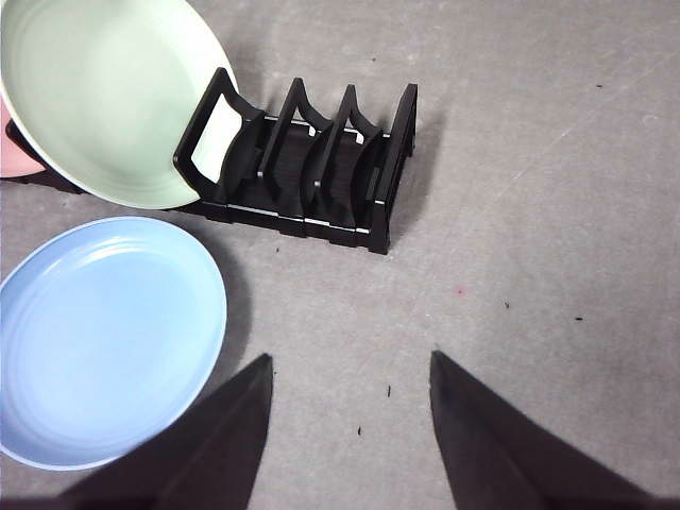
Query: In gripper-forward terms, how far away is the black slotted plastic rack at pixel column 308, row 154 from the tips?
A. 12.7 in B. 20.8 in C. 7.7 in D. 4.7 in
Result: A. 12.7 in
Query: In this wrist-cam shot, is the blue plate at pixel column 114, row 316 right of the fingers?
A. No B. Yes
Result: A. No
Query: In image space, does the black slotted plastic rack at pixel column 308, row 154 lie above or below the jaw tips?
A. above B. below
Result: A. above
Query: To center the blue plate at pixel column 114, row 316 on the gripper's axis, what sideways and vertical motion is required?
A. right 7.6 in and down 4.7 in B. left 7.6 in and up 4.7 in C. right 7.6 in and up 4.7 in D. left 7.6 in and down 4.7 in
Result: D. left 7.6 in and down 4.7 in
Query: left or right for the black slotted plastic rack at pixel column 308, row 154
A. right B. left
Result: B. left
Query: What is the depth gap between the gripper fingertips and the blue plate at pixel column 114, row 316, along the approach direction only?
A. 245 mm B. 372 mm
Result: A. 245 mm
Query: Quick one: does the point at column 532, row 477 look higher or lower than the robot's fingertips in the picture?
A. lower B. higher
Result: A. lower
